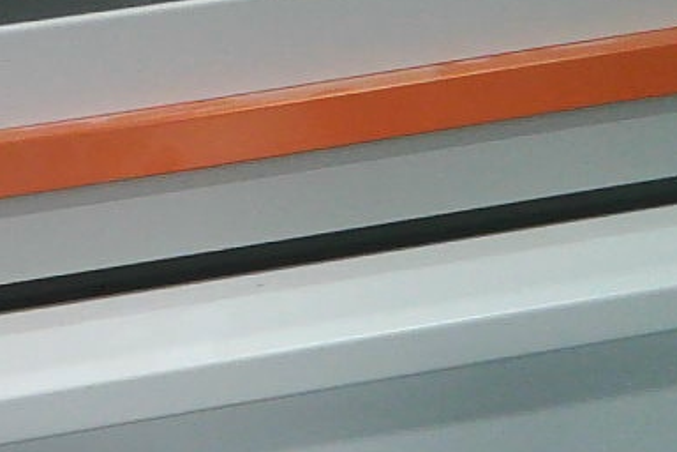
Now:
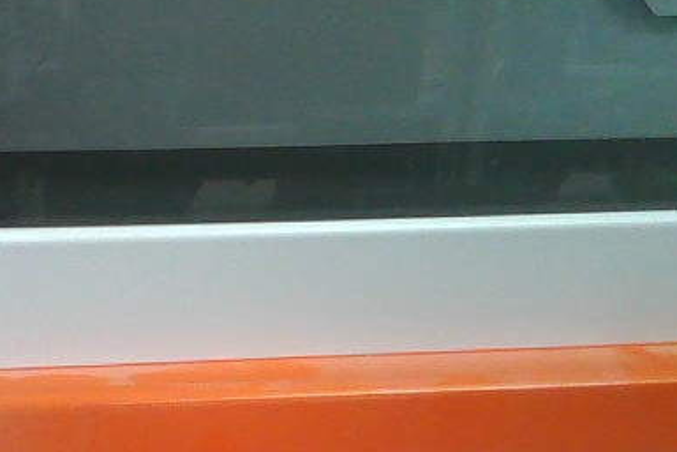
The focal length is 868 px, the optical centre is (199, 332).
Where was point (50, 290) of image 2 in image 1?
[67, 42]
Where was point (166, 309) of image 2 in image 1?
[146, 50]
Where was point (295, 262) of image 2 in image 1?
[228, 6]
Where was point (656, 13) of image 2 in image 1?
out of view
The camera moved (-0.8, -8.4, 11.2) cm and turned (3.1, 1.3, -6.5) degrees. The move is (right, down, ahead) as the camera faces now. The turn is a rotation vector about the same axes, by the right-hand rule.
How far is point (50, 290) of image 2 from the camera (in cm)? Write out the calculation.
Same point in image 1: (67, 42)
Lens distortion: small
Without the rotation = (67, 42) rotated by (-3.1, -1.3, 6.5) degrees = (80, 78)
Parallax in y = 78 − 290 = -212 px
Pixels from centre = 78 − 332 = -254 px
Depth = (focal length × move down − pixels from centre × move ahead) / parallax = (868 × (-8.4) − (-254) × 11.2) / (-212) = (-7291.2 − (-2844.8)) / (-212) = -4446.4 / (-212) = 21.0 cm
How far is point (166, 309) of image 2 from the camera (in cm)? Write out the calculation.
Same point in image 1: (146, 50)
Lens distortion: small
Without the rotation = (146, 50) rotated by (-3.1, -1.3, 6.5) degrees = (156, 95)
Parallax in y = 95 − 309 = -214 px
Pixels from centre = 95 − 332 = -237 px
Depth = (focal length × move down − pixels from centre × move ahead) / parallax = (868 × (-8.4) − (-237) × 11.2) / (-214) = (-7291.2 − (-2654.4)) / (-214) = -4636.8 / (-214) = 21.7 cm
